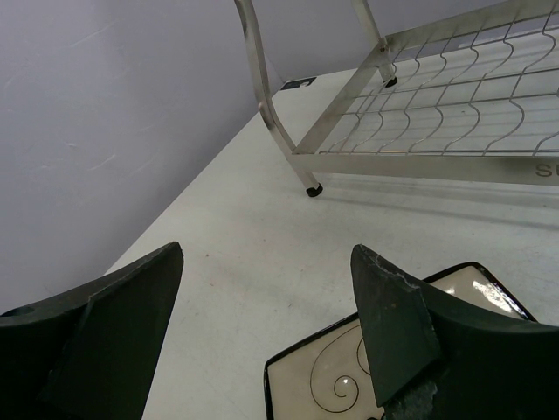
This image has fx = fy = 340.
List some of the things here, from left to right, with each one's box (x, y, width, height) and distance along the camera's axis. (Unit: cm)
- metal wire rack: [255, 0, 304, 195]; 45.0 cm
- beige square plate: [265, 262, 270, 158]; 28.7 cm

